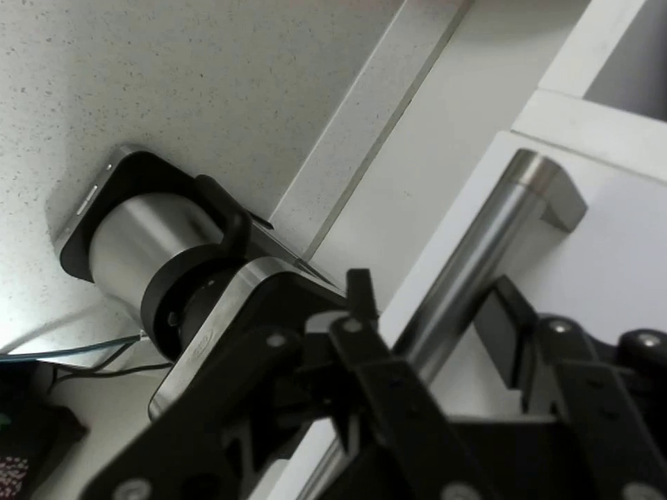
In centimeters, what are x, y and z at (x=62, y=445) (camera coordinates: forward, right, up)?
(92.3, -49.3, -35.6)

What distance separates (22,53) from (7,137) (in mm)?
87

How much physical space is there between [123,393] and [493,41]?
2.715ft

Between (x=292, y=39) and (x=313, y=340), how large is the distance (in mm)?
635

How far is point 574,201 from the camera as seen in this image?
163mm

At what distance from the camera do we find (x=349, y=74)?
2.519ft

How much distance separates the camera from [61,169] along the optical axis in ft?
1.877

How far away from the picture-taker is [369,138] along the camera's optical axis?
2.406 ft

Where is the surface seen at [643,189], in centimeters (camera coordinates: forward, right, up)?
(16.7, 10.1, 2.0)

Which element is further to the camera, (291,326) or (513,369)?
(291,326)

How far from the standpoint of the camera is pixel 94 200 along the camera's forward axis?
0.576 meters

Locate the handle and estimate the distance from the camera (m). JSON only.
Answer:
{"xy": [478, 257], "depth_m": 0.154}

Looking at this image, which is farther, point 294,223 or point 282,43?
point 294,223

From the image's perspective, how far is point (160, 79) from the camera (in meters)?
0.597

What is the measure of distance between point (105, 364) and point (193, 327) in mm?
337

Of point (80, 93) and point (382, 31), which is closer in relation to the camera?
point (80, 93)

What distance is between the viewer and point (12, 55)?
498 millimetres

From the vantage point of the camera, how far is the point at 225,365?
109mm
